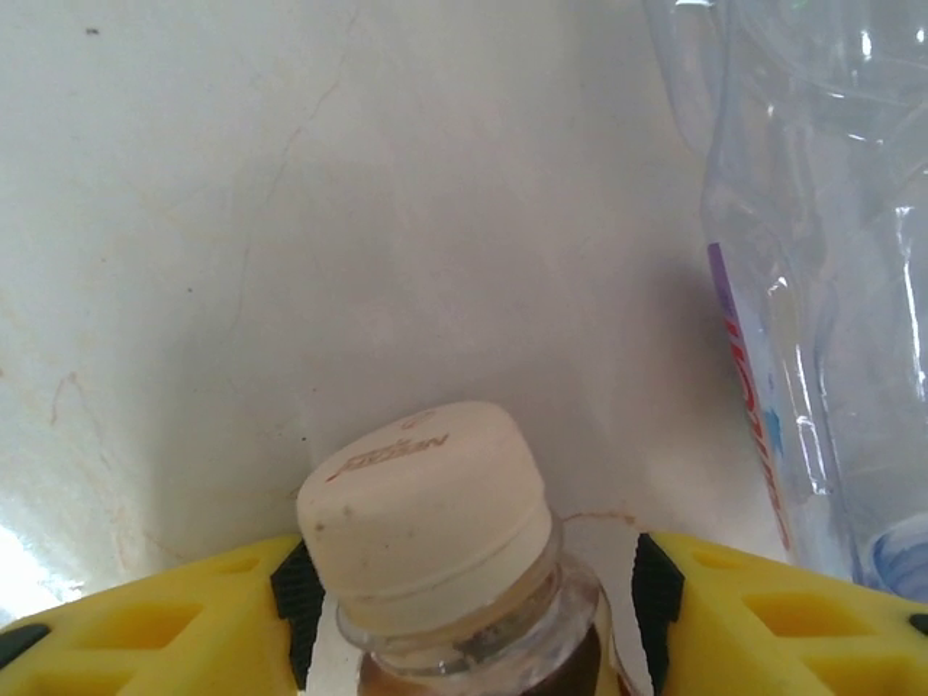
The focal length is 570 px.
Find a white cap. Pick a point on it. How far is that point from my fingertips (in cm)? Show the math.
Where the fingertips would meet: pixel (474, 559), depth ≈ 9.4 cm
White cap: pixel (424, 521), depth ≈ 7.1 cm
Ahead = object depth - fingertip depth = 7.1 - 9.4 = -2.3 cm
Right of the fingertips ≈ -0.7 cm
Down from the fingertips ≈ -1.3 cm
Total distance = √(ahead² + right² + down²) = √((-2.3)² + (-0.7)² + (-1.3)²) = 2.7 cm
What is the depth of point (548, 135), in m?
0.09
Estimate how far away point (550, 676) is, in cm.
7.2
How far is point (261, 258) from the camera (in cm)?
8.2
